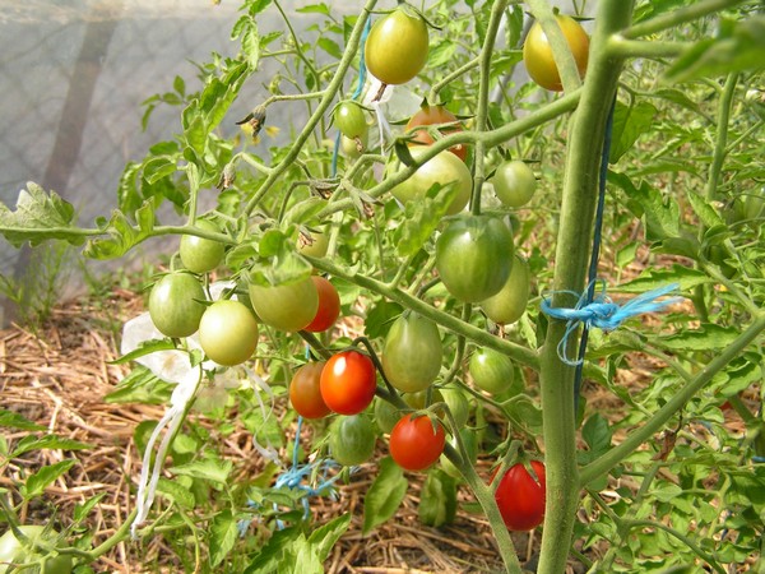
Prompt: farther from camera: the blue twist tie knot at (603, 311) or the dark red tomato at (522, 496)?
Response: dark red tomato

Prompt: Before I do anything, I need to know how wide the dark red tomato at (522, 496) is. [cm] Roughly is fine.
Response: 3

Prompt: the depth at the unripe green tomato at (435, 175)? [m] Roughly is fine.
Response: 0.49

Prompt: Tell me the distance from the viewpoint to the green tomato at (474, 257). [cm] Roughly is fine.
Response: 45

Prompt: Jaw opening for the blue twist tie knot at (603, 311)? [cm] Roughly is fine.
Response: 2

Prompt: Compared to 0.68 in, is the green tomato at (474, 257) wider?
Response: Yes.

